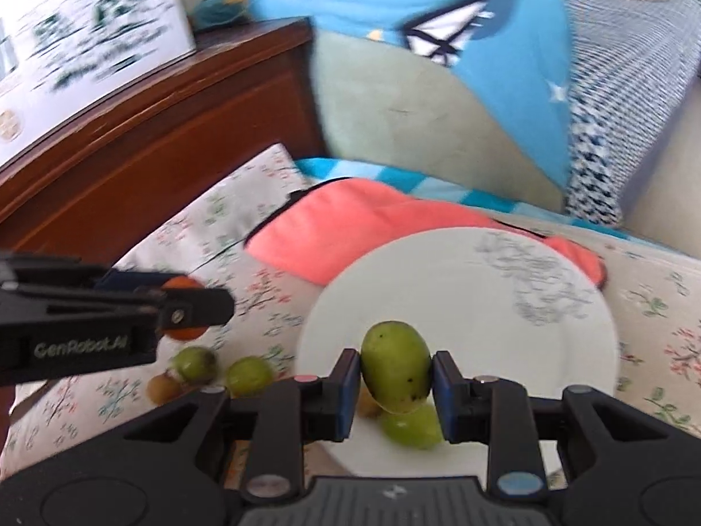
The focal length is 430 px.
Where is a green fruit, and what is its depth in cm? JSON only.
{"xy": [394, 351], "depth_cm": 13.7}
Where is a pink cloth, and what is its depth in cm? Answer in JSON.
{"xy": [343, 219], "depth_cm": 36.6}
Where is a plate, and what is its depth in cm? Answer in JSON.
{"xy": [493, 297], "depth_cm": 29.5}
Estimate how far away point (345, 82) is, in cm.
47.3
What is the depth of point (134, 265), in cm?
37.6
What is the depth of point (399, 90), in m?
0.43
